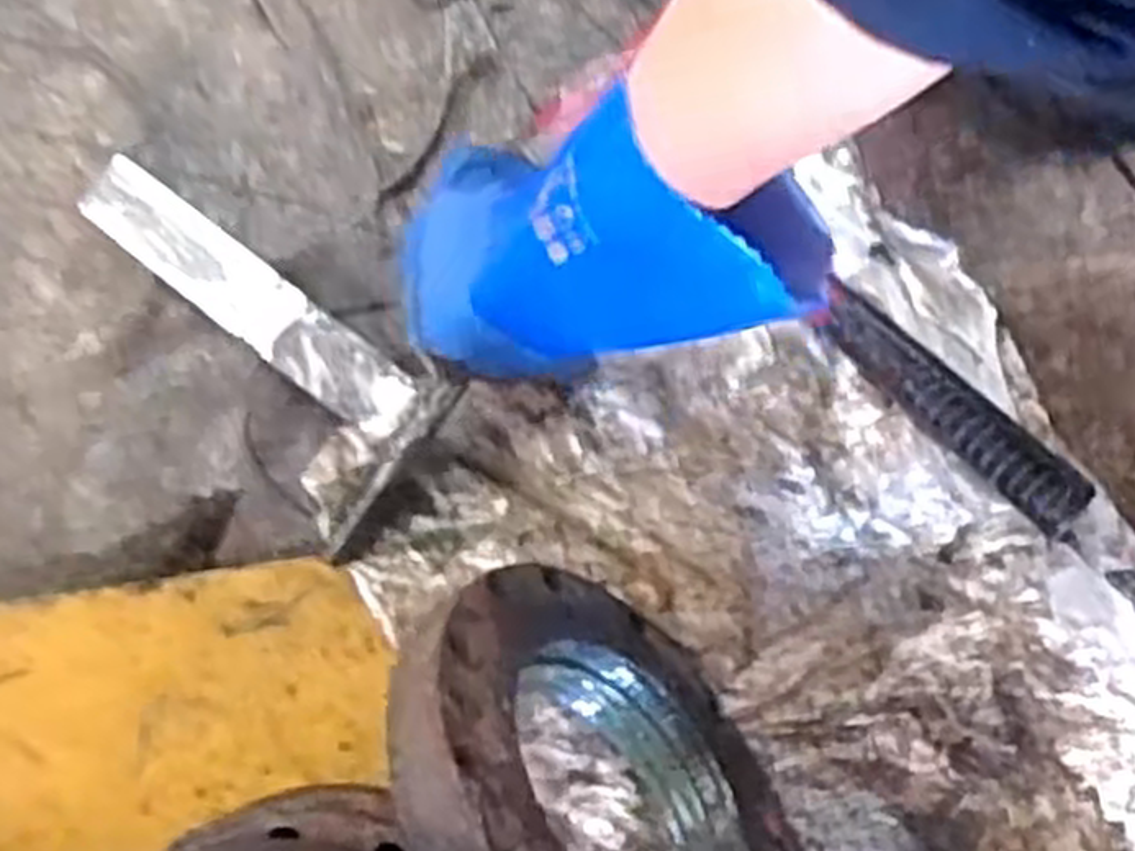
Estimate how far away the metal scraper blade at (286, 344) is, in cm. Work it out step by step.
Edge pixels: (79, 204), (434, 442)
Physical size ≈ 20.8 cm
Size in the image = √((434 − 79)² + (442 − 204)²) = 427 px
Focal length ≈ 1290 px
Distance = focal length × physical size / size in the image = 1290 × 20.8 / 427 = 62.8 cm
